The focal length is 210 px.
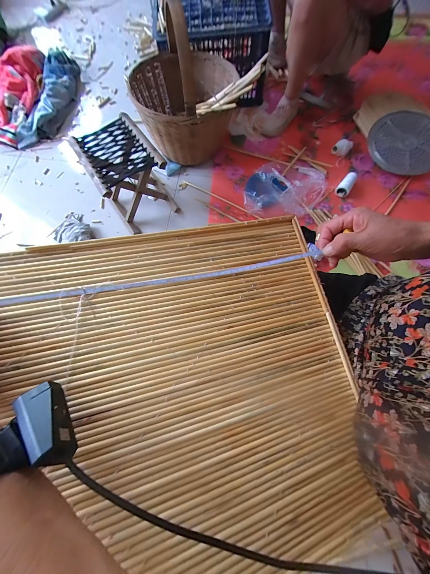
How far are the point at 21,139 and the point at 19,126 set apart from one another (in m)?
0.049

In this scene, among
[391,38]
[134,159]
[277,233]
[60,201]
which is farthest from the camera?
[391,38]

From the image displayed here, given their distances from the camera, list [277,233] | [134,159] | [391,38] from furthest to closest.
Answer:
[391,38], [134,159], [277,233]

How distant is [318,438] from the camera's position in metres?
0.278

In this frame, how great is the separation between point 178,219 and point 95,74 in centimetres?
91.1

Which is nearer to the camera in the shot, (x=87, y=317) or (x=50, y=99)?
(x=87, y=317)

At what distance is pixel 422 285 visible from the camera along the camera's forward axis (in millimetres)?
243

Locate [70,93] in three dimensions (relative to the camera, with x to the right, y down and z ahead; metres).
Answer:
(-0.694, -0.932, 1.005)

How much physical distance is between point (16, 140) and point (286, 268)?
4.367 feet

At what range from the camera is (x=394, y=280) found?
408 millimetres

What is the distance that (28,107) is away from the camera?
0.939 meters

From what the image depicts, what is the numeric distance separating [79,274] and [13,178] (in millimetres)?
1050

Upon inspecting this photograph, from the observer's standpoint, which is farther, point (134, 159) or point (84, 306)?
point (134, 159)

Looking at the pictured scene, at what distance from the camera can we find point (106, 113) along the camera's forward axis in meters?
1.039

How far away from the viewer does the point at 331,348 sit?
0.323 m

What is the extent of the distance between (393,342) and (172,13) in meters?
0.883

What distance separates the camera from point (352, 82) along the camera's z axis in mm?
1187

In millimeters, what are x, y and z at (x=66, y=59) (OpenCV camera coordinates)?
(-715, -1092, 1003)

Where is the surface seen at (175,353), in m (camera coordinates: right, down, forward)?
(-0.053, 0.089, 0.281)

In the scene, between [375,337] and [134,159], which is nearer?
[375,337]

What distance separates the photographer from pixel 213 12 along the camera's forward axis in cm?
89.8

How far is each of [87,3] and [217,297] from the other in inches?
76.50

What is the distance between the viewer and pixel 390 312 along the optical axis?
0.846ft
